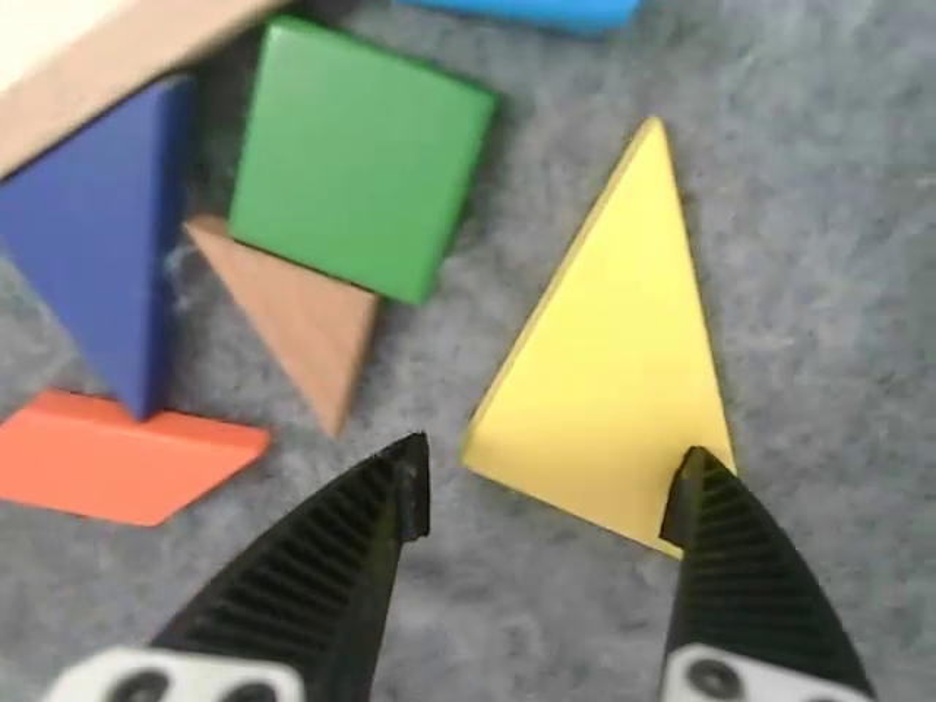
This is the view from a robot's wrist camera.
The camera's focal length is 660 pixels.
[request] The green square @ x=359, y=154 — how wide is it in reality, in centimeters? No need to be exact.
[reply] 4cm
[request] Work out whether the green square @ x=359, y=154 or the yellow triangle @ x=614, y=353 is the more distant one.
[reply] the yellow triangle
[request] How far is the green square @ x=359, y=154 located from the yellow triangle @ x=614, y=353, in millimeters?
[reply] 60mm
